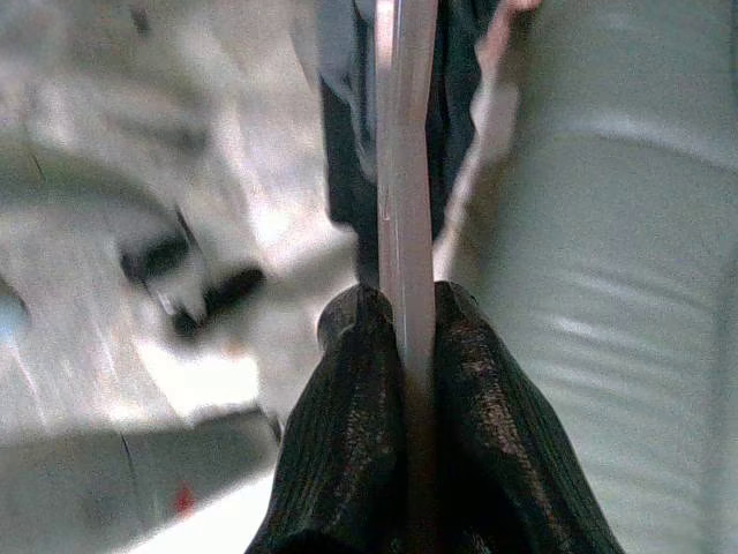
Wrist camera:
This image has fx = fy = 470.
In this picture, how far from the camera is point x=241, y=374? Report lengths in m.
0.792 m
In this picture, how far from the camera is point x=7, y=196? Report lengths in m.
0.319 m
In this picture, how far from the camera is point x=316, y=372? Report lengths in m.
0.069 m
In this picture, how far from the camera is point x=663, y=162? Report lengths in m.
0.476 m
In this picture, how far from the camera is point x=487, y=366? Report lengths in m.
0.065 m
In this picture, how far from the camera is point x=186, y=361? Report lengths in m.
0.806 m
